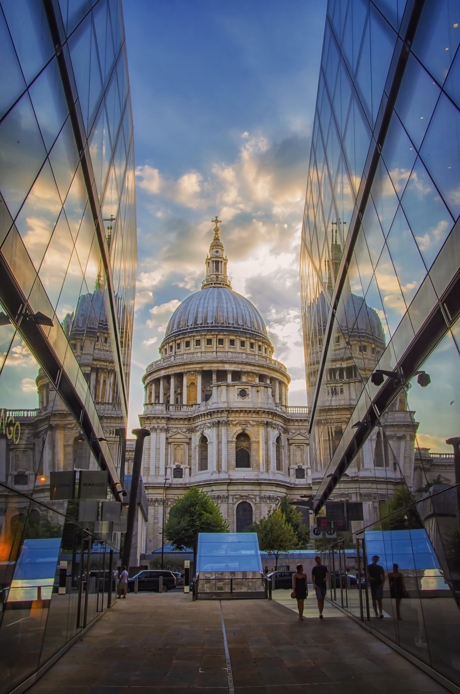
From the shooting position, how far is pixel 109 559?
2202cm

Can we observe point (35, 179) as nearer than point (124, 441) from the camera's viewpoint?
Yes

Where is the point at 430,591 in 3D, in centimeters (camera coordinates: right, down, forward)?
(287, 350, 888)

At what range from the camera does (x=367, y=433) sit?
52.0 feet

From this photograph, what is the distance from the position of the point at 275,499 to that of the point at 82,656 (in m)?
69.2

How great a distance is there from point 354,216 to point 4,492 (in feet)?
31.2

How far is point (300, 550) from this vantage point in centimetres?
6638

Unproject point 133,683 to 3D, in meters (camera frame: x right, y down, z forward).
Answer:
(-1.35, 4.73, 8.70)

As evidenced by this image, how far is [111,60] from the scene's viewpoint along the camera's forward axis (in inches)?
580

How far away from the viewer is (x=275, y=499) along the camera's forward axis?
78188mm

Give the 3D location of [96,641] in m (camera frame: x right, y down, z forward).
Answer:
(-2.75, 6.06, 12.77)

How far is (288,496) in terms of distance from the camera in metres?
79.4

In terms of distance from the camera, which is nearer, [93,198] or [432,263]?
[432,263]

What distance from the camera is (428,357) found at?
338 inches

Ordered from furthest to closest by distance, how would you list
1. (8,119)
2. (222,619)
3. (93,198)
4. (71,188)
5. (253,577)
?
(253,577), (222,619), (93,198), (71,188), (8,119)

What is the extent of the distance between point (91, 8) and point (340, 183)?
7.05m

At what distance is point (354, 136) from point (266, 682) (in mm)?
10373

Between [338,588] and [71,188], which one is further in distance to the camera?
[338,588]

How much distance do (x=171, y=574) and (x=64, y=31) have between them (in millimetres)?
37179

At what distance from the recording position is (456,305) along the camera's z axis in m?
7.25

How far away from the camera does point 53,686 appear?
27.8ft

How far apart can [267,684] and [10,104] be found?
322 inches

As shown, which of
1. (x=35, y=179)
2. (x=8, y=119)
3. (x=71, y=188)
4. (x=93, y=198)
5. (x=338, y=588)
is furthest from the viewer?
(x=338, y=588)
